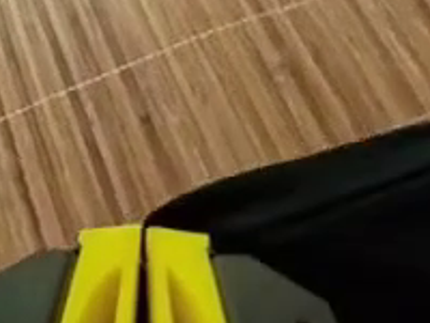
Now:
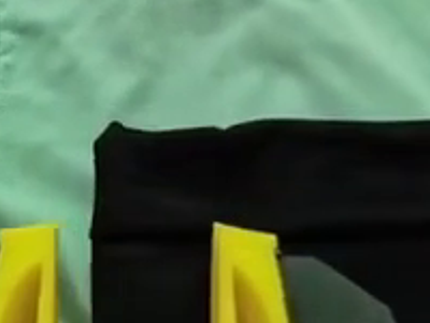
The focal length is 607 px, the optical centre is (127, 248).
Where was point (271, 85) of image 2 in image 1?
out of view
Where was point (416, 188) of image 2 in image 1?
out of view
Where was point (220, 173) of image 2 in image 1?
out of view
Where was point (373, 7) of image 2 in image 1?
out of view
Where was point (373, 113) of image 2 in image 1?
out of view
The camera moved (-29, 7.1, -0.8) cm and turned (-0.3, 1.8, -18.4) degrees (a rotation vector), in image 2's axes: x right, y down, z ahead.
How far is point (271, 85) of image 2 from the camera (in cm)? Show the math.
In image 1: out of view, so can't triangulate
Estimated depth ≈ 25.0 cm
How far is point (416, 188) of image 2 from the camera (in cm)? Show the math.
In image 1: out of view, so can't triangulate
Estimated depth ≈ 22.2 cm
